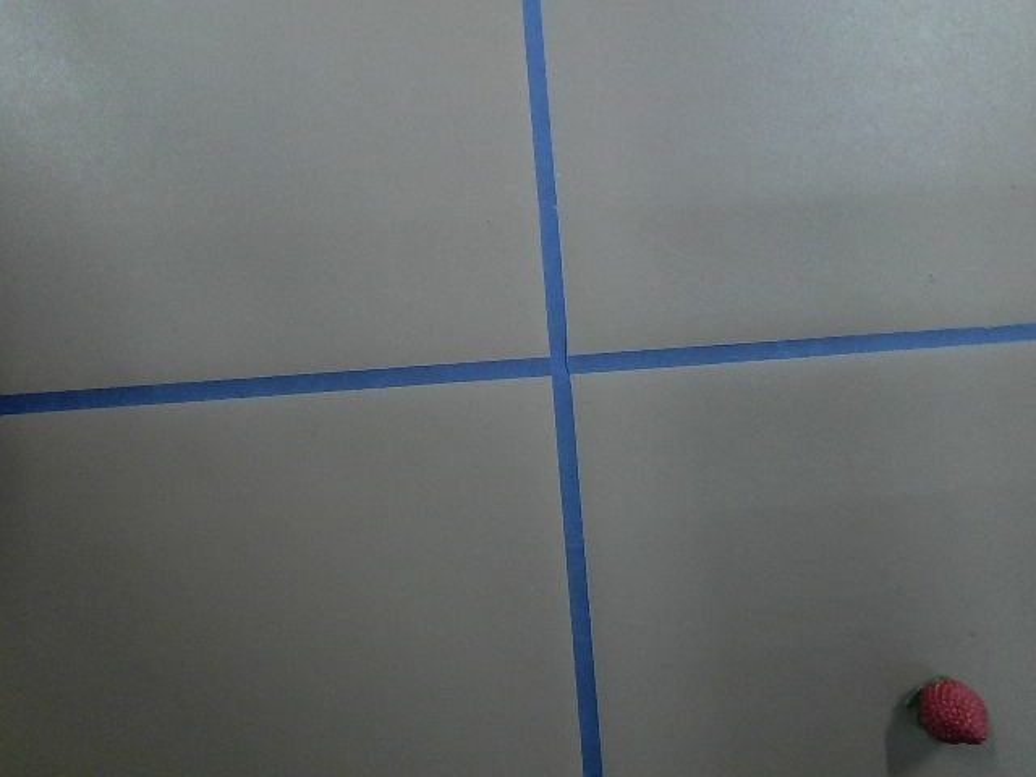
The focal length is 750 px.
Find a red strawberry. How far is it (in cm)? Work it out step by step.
Position in the image: (951, 711)
Opposite edges: (932, 734), (975, 691)
Apparent size = sqrt((975 - 932)**2 + (734 - 691)**2) = 61 px
Physical size ~ 3.1 cm
Distance from the camera = focal length * physical size / apparent size = 750 * 3.1 / 61 = 38.1 cm
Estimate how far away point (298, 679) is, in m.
0.379
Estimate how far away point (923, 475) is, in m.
0.401
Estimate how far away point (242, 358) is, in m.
0.387
